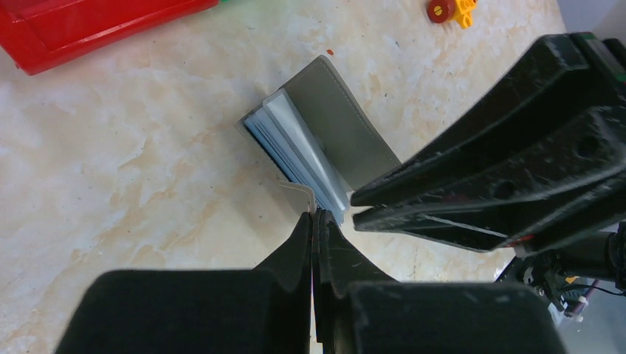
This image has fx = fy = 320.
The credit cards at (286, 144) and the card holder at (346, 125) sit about 38 millimetres from each other.
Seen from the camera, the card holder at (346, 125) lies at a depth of 192 millimetres.
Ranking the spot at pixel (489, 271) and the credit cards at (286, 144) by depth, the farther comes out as the spot at pixel (489, 271).
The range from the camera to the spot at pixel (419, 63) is 346 millimetres.
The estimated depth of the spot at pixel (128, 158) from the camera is 207 millimetres.
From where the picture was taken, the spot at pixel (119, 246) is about 202 millimetres away.
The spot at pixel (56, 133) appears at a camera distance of 190 millimetres.
